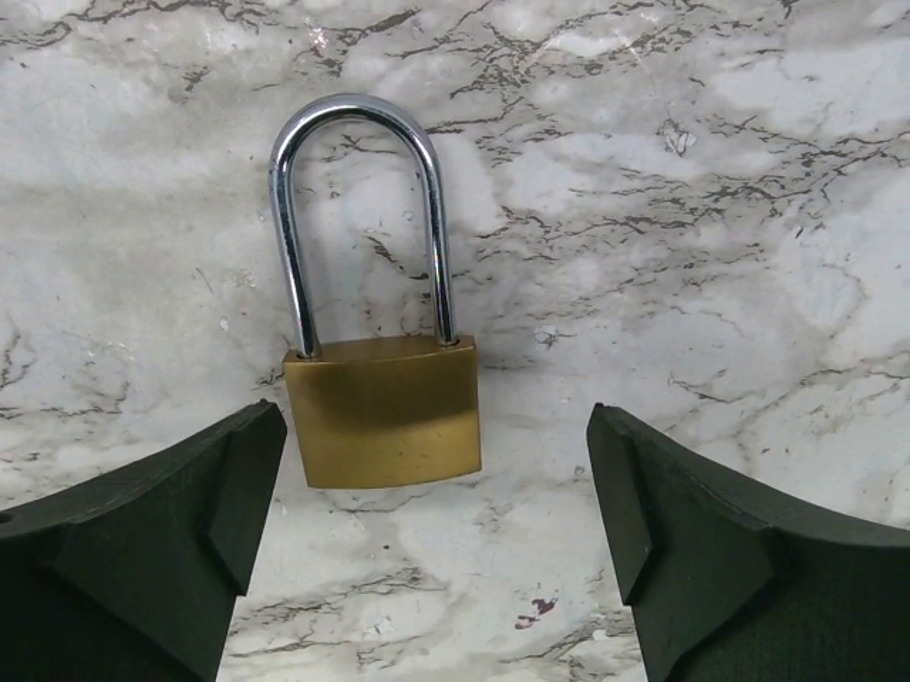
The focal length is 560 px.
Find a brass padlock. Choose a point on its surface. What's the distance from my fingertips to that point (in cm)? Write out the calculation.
Where the fingertips would meet: pixel (434, 418), depth: about 14.9 cm
Brass padlock: pixel (384, 408), depth: about 16.7 cm
Forward = object depth - fingertip depth = 16.7 - 14.9 = 1.8 cm
Right of the fingertips: about -1.6 cm
Down from the fingertips: about -0.1 cm
Straight-line distance = sqrt(forward^2 + right^2 + down^2) = sqrt(1.8^2 + (-1.6)^2 + (-0.1)^2) = 2.4 cm
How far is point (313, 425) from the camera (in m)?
0.166
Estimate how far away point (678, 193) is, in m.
0.166
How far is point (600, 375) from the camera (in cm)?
18.8
